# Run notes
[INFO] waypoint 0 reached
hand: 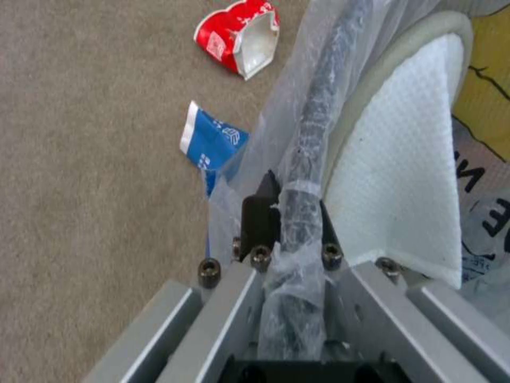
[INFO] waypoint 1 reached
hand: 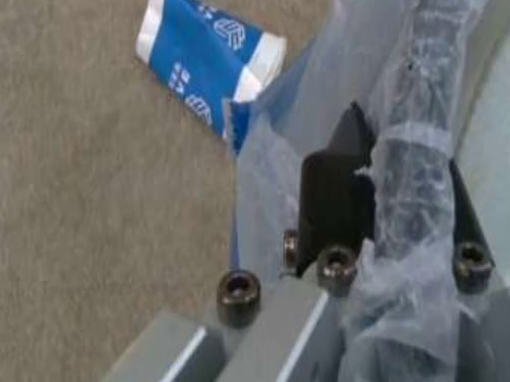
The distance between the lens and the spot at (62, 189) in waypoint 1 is 40 cm.
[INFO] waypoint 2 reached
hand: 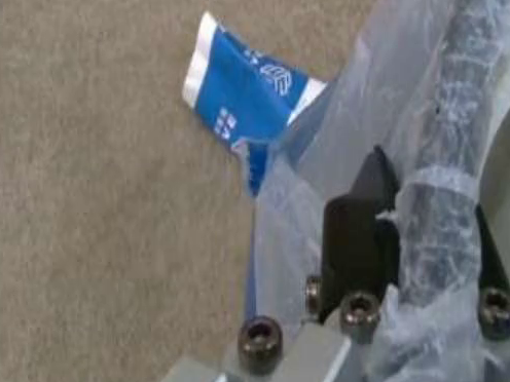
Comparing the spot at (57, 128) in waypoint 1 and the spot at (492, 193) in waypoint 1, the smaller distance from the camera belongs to the spot at (492, 193) in waypoint 1.
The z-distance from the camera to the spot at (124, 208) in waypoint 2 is 41 cm.
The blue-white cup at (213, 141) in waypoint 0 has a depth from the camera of 38 cm.
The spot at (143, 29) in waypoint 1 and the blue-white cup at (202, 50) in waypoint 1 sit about 5 cm from each other.
